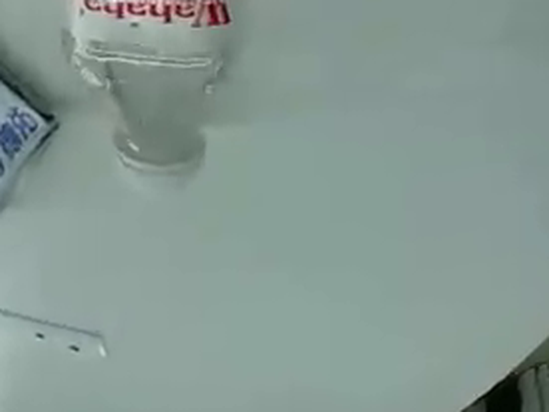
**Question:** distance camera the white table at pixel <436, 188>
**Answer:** 0.206m

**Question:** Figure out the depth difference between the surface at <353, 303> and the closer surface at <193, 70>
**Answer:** 0.170m

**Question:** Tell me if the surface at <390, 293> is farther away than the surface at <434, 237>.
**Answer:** yep

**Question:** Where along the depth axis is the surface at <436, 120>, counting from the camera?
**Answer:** 0.177m

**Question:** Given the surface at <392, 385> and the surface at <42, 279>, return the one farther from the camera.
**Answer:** the surface at <392, 385>

